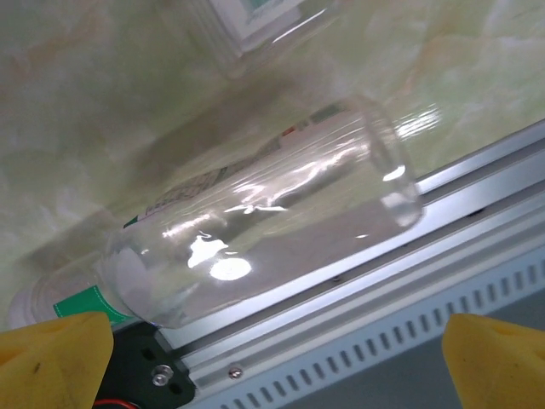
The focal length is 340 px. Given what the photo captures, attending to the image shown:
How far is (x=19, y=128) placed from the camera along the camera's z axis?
0.169 metres

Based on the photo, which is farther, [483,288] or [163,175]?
[483,288]

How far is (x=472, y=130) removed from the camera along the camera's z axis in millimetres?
202

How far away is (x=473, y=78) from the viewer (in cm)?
19.1

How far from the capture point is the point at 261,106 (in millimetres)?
181

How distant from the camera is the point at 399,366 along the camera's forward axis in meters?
0.266

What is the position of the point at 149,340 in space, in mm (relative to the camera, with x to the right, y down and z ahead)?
(-80, 88, 215)

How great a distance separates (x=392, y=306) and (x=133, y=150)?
0.661 ft

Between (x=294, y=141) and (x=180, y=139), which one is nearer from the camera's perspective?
(x=294, y=141)

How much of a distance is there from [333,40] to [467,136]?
0.102 meters

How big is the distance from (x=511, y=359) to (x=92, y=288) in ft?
0.538

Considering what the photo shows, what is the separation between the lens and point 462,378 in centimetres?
8.8

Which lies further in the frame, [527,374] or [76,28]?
[76,28]

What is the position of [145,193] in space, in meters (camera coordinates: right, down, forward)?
(-0.072, -0.006, 0.189)

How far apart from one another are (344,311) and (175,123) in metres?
0.167

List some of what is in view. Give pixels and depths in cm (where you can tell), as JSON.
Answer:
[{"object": "clear bottle", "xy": [255, 239]}, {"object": "rail", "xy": [400, 281], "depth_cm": 23.3}]

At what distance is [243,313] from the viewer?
8.94 inches

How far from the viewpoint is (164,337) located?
22.6 centimetres
